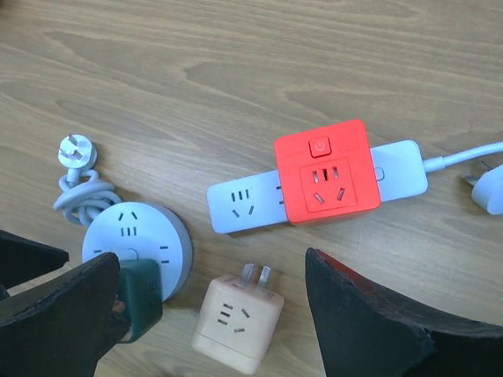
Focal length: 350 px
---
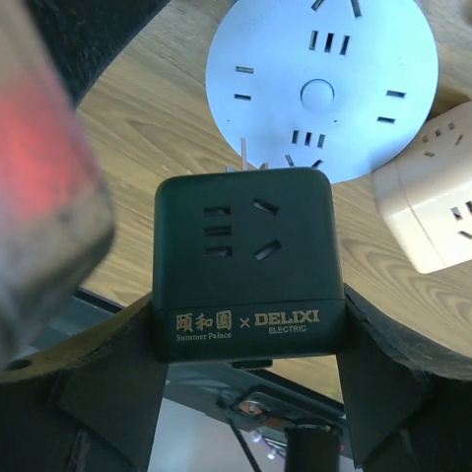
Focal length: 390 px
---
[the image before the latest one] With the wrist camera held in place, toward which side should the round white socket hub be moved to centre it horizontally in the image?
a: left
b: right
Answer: b: right
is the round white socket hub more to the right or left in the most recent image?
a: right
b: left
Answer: a: right
